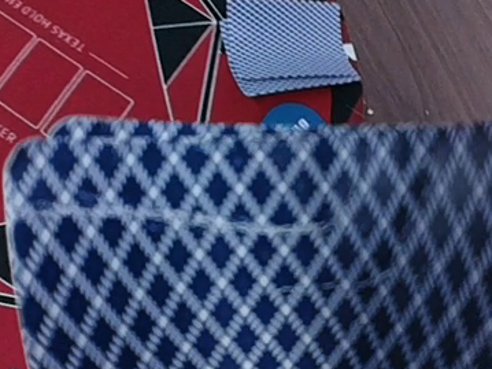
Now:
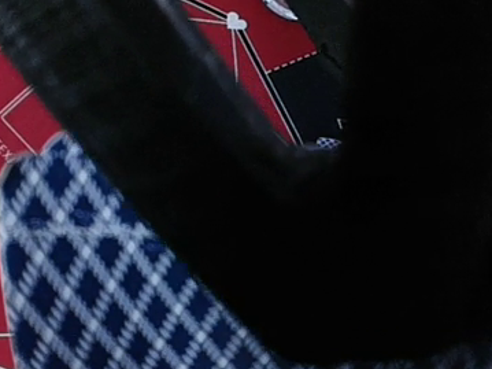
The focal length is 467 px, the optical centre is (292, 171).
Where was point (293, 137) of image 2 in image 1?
[207, 7]
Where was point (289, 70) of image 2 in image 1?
out of view
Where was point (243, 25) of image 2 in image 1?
out of view
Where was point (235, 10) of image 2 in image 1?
out of view
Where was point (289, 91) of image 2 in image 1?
out of view
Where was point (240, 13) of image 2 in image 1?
out of view
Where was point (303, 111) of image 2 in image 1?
out of view
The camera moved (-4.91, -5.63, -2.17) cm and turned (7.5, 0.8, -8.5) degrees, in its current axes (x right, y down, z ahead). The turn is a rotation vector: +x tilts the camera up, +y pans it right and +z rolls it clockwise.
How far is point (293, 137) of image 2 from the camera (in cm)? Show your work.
Match in image 1: (207, 7)
Lens distortion: too large to triangulate
Estimated depth ≈ 32.2 cm
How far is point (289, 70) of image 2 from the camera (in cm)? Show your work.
Match in image 1: out of view, so can't triangulate
Estimated depth ≈ 33.7 cm
